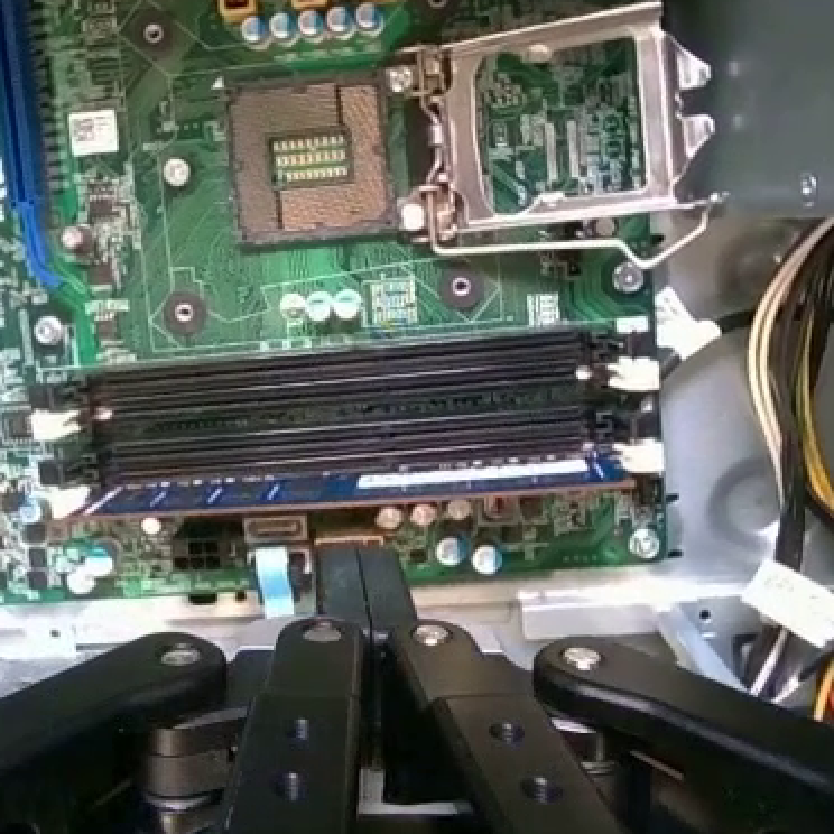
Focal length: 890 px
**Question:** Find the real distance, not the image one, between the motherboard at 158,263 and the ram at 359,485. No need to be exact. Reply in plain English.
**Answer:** roughly 0.08 m

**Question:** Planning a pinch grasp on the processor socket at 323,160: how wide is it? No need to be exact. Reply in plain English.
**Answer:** Best guess: 0.04 m.

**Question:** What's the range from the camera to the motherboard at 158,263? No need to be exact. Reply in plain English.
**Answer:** About 0.24 m from the camera.

